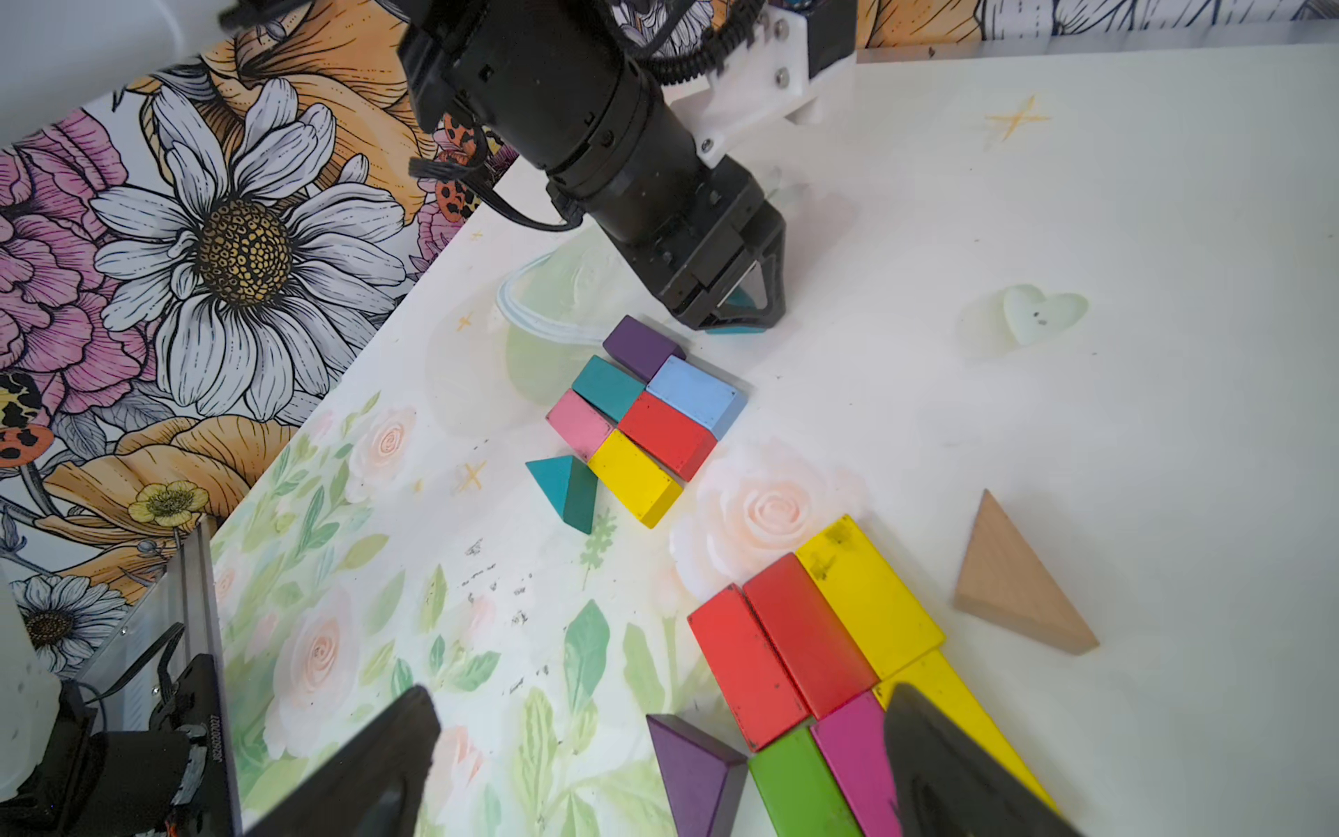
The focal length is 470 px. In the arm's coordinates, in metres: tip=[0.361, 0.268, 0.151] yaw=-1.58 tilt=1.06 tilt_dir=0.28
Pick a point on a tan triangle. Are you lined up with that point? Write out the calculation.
Tan triangle: at (1011, 591)
Going straight down, the gripper lands at: (799, 719)
Error right in the picture ≈ 0.084 m
Error up in the picture ≈ 0.037 m
Picture right, in the arm's axes = (cos(yaw), sin(yaw)) = (cos(-1.58), sin(-1.58)) = (-0.009, -1.000)
Picture up, in the arm's axes = (-sin(yaw), cos(yaw)) = (1.000, -0.009)
Move = error right × picture right + error up × picture up = 0.084 × (-0.009, -1.000) + 0.037 × (1.000, -0.009) = (0.036, -0.084) m
New position = tip + move = (0.361, 0.268) + (0.036, -0.084) = (0.397, 0.184) m
Length of the move = √(0.036² + (-0.084)²) = 0.091 m
Lined up (within 0.02 m)? 0.091 ≥ 0.02, so no
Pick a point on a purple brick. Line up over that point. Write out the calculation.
Purple brick: at (639, 347)
Going straight down, the gripper lands at: (799, 719)
Error right in the picture ≈ -0.078 m
Error up in the picture ≈ 0.208 m
Picture right, in the arm's axes = (cos(yaw), sin(yaw)) = (cos(-1.58), sin(-1.58)) = (-0.009, -1.000)
Picture up, in the arm's axes = (-sin(yaw), cos(yaw)) = (1.000, -0.009)
Move = error right × picture right + error up × picture up = -0.078 × (-0.009, -1.000) + 0.208 × (1.000, -0.009) = (0.209, 0.076) m
New position = tip + move = (0.361, 0.268) + (0.209, 0.076) = (0.570, 0.344) m
Length of the move = √(0.209² + 0.076²) = 0.222 m
Lined up before the move (within 0.02 m)? 0.222 ≥ 0.02, so no
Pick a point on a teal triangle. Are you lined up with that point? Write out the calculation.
Teal triangle: at (551, 472)
Going straight down, the gripper lands at: (799, 719)
Error right in the picture ≈ -0.131 m
Error up in the picture ≈ 0.126 m
Picture right, in the arm's axes = (cos(yaw), sin(yaw)) = (cos(-1.58), sin(-1.58)) = (-0.009, -1.000)
Picture up, in the arm's axes = (-sin(yaw), cos(yaw)) = (1.000, -0.009)
Move = error right × picture right + error up × picture up = -0.131 × (-0.009, -1.000) + 0.126 × (1.000, -0.009) = (0.127, 0.130) m
New position = tip + move = (0.361, 0.268) + (0.127, 0.130) = (0.488, 0.398) m
Length of the move = √(0.127² + 0.130²) = 0.182 m
Lined up (within 0.02 m)? 0.182 ≥ 0.02, so no
